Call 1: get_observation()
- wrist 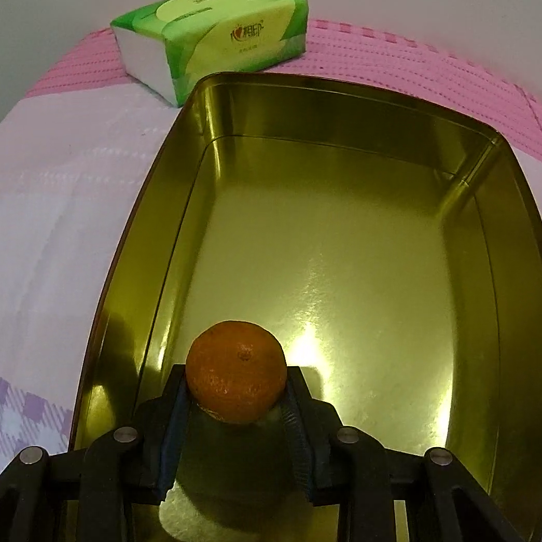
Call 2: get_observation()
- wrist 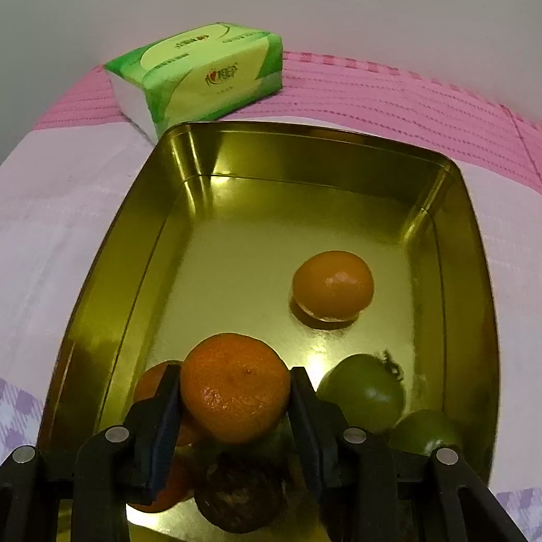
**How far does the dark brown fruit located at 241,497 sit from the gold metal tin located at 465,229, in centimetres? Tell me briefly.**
About 16.3 cm.

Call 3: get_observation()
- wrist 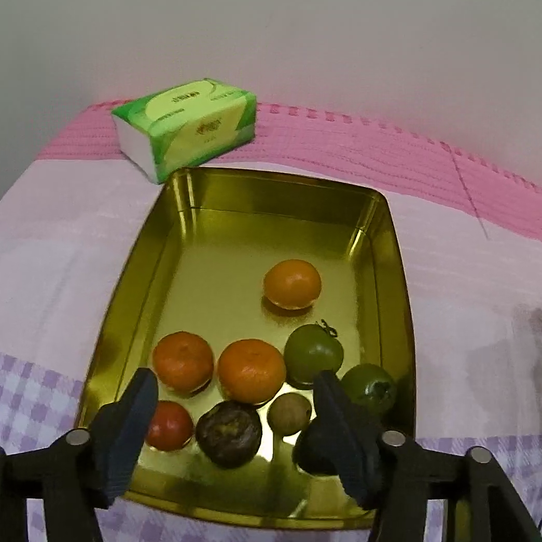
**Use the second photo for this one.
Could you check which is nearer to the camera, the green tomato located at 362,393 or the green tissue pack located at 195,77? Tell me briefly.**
I'd say the green tomato.

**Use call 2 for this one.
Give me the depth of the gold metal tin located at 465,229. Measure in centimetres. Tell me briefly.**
Roughly 13.0 cm from the viewpoint.

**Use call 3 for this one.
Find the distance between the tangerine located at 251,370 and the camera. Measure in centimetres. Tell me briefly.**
I'd say 17.2 cm.

